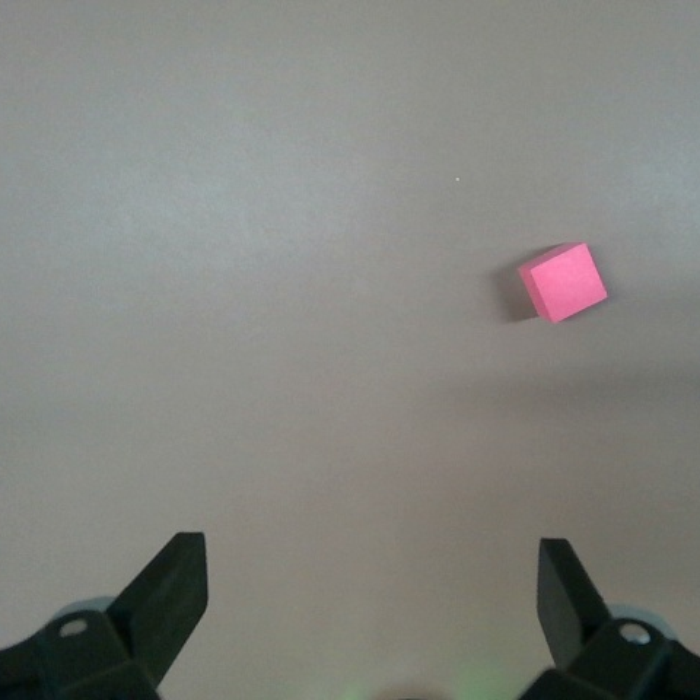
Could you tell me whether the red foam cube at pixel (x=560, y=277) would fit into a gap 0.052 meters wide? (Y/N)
N.
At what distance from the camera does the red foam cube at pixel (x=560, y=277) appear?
About 54.7 centimeters.
